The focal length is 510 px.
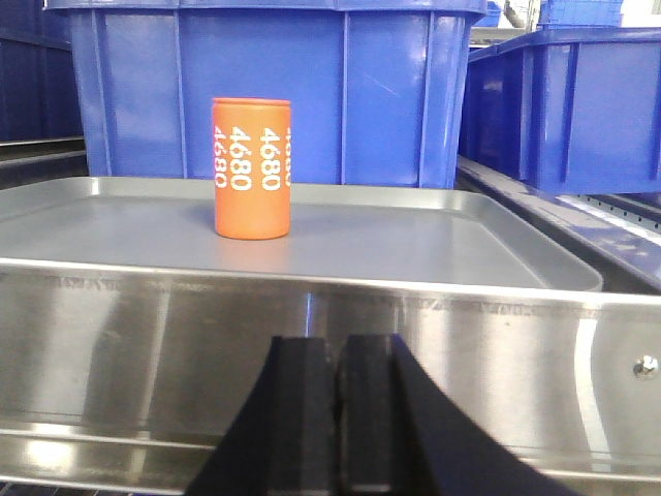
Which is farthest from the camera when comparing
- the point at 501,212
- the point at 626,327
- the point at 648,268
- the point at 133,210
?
the point at 133,210

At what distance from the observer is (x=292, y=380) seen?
91 mm

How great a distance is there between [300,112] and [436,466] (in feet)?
1.274

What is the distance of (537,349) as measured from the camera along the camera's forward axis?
16.0 cm

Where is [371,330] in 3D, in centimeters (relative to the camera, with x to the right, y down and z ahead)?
(1.5, 3.6, 18.6)

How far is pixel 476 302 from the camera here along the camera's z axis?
0.525ft

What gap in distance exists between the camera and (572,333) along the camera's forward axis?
159 millimetres

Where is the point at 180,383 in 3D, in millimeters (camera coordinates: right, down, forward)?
(-48, 49, 166)

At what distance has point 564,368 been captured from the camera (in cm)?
16.0

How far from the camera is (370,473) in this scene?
0.241 ft

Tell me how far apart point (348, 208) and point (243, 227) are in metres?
0.132

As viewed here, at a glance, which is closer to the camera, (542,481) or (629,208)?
(542,481)

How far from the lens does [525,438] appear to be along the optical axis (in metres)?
0.164

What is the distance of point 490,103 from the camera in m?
0.658

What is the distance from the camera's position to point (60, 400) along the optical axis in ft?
0.572

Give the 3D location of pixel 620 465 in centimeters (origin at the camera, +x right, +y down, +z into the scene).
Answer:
(9.4, 7.6, 16.7)

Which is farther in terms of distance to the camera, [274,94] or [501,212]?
[274,94]

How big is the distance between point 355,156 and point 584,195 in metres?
0.304

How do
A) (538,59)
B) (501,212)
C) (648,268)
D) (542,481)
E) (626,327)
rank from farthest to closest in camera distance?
1. (538,59)
2. (501,212)
3. (648,268)
4. (626,327)
5. (542,481)

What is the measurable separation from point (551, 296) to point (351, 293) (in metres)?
0.064

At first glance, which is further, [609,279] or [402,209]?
[402,209]

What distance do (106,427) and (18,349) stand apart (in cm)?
4.0

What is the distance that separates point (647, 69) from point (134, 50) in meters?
0.485
